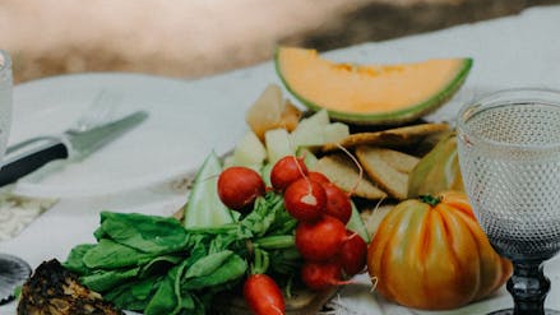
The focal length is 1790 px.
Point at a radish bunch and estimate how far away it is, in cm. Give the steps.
Position in the image: (310, 230)
Opposite edges: (274, 165), (320, 288)
Size in the image = sqrt((320 - 274)**2 + (288 - 165)**2) = 131 px
Physical size ~ 8.8 cm
Distance = focal length * physical size / size in the image = 1790 * 8.8 / 131 = 120.2 cm
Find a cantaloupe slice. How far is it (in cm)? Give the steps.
Position in the image: (369, 84)
Opposite edges: (282, 79), (456, 89)
Size in the image = sqrt((456 - 282)**2 + (89 - 79)**2) = 174 px
Physical size ~ 13.7 cm
Distance = focal length * physical size / size in the image = 1790 * 13.7 / 174 = 140.9 cm
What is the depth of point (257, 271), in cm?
120.2
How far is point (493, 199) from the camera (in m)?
1.103
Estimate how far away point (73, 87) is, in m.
1.551
